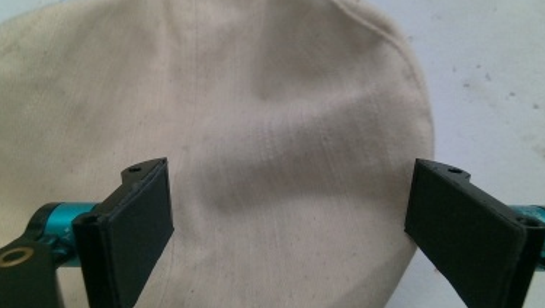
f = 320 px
From where this photo was taken, how far away is the point at [404, 221], in centimetres? Round it. Leave out the unit. 10
Measure the straight-line distance from the point at [515, 234] to the point at [500, 169]. (in centimetres) Round it. Leave out the unit. 13
At what distance from the camera does the point at [47, 284] appear, in centimetres? Round it. Leave out the unit. 5
I'd like the distance from the camera to the point at [515, 234]. (in centimetres) Round it. Leave out the unit. 7
